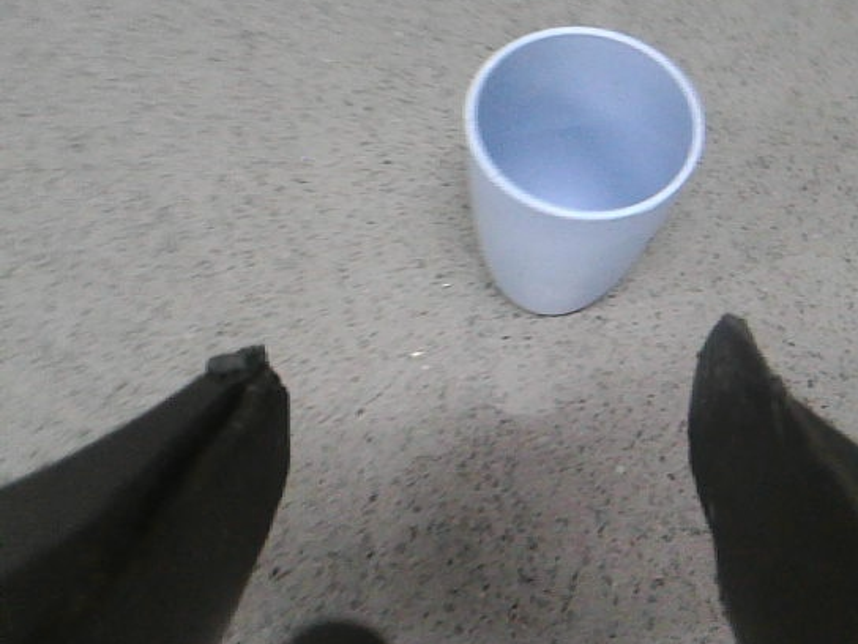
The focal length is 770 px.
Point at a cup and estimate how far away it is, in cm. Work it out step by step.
Pixel: (584, 120)
Edge pixels: (494, 276), (633, 39)
Span in pixels = sqrt((633 - 494)^2 + (276 - 39)^2) = 275 px
Actual span ≈ 10.7 cm
Depth = focal length * actual span / span in pixels = 770 * 10.7 / 275 = 30.0 cm
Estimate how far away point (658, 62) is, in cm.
26.6
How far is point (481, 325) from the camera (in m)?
0.33
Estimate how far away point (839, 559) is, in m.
0.08
